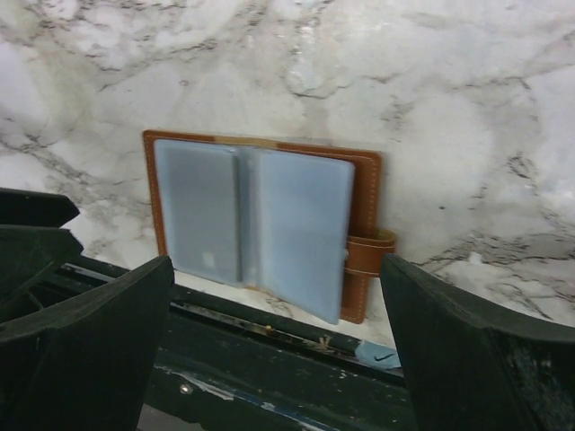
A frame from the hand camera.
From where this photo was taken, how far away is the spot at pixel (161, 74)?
216 millimetres.
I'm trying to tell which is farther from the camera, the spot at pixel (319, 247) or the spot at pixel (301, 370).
The spot at pixel (301, 370).
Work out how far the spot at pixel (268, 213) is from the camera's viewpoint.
208 millimetres.
